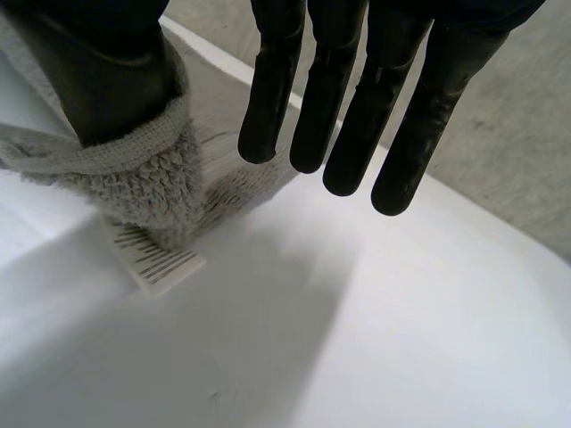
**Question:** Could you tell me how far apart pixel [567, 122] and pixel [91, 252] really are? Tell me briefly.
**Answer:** Taking depth into account, pixel [567, 122] and pixel [91, 252] are 63.3 cm apart.

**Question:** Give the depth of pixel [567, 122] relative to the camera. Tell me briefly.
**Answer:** The distance from the camera to pixel [567, 122] is 50.9 cm.

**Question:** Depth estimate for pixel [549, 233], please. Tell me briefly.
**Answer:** Seen from the camera, pixel [549, 233] lies at a depth of 56.6 cm.

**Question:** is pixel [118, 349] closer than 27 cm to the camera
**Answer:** yes

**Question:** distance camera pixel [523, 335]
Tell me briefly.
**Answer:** Seen from the camera, pixel [523, 335] lies at a depth of 25.9 cm.

